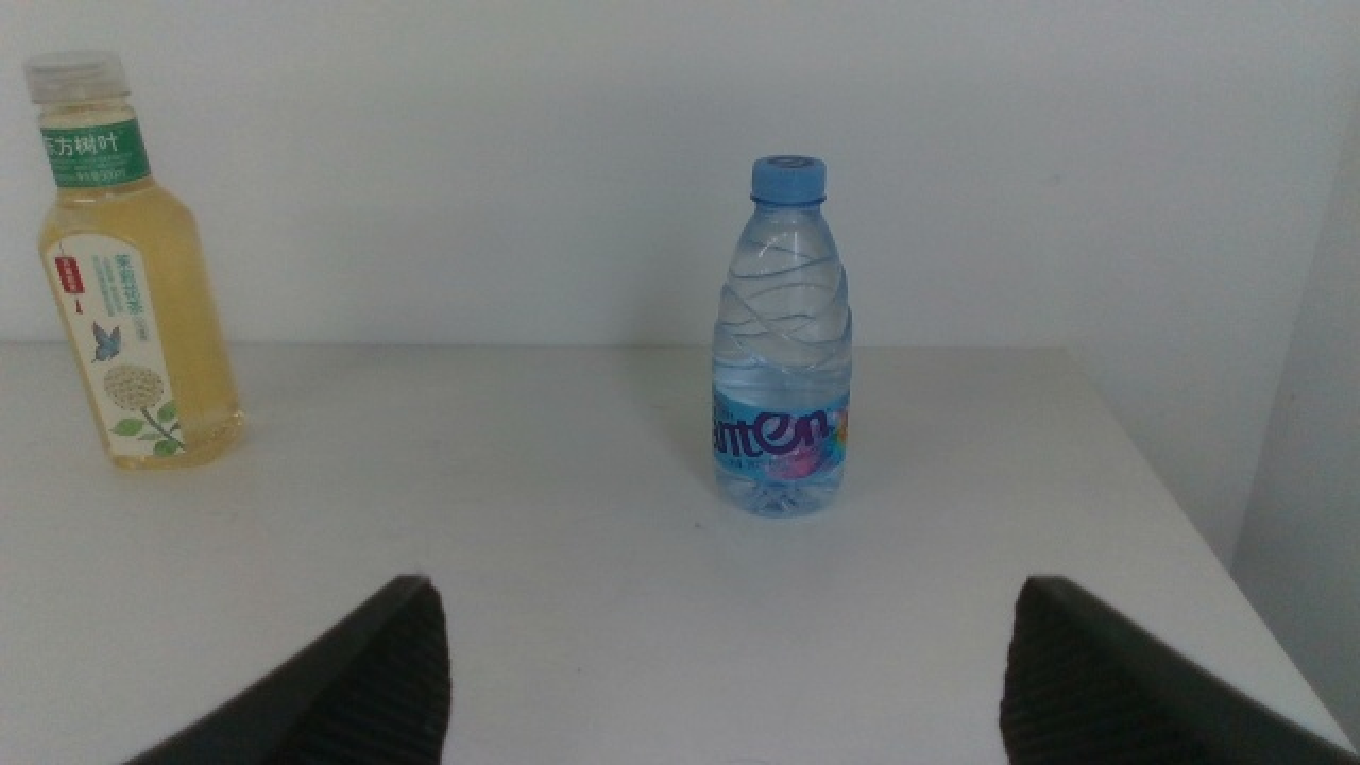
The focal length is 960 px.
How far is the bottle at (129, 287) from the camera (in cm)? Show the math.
Real size ≈ 20.7 cm
Endpoints: (72, 52), (173, 467)
Size in the image = sqrt((173 - 72)^2 + (467 - 52)^2) = 427 px
Depth = focal length * real size / size in the image = 960 * 20.7 / 427 = 46.5 cm
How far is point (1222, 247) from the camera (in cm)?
60.0
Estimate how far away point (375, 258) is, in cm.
63.0
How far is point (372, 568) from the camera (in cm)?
42.4
